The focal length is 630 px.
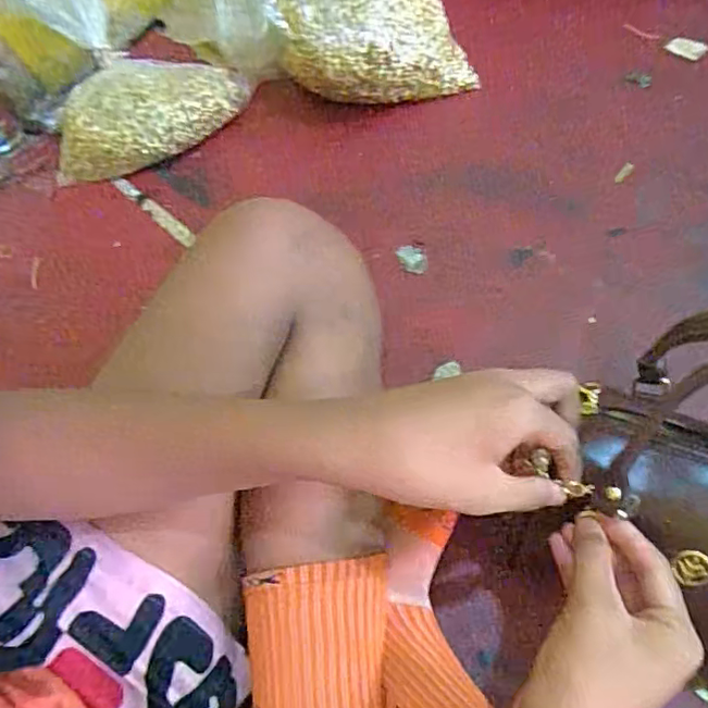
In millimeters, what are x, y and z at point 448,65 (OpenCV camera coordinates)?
(122, -339, 778)

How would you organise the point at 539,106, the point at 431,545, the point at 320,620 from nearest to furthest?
the point at 320,620, the point at 431,545, the point at 539,106

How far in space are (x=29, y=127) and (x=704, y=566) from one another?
3.182 ft

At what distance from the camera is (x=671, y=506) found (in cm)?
33.1

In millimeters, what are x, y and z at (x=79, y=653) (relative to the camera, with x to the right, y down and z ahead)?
(-154, 176, 379)

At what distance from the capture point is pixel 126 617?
1.280ft

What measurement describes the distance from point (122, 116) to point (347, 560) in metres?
0.659

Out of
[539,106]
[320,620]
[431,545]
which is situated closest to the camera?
[320,620]

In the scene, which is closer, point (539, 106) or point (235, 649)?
point (235, 649)

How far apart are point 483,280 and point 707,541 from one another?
1.343 ft

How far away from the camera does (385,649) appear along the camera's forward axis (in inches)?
15.65

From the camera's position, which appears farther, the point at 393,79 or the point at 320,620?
the point at 393,79

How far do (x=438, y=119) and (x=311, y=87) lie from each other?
0.524ft

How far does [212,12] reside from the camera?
35.65 inches

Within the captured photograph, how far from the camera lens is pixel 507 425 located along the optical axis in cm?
29.8

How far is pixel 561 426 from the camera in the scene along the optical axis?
1.053 ft

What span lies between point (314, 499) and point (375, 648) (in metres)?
0.105

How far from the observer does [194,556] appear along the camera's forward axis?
414 millimetres

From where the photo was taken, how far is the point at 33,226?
863mm

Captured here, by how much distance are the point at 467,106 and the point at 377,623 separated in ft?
2.144

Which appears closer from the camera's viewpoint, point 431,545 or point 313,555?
point 313,555

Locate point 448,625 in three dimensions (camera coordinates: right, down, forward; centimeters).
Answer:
(7.5, 21.0, 45.5)

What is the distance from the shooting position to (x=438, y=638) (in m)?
0.412
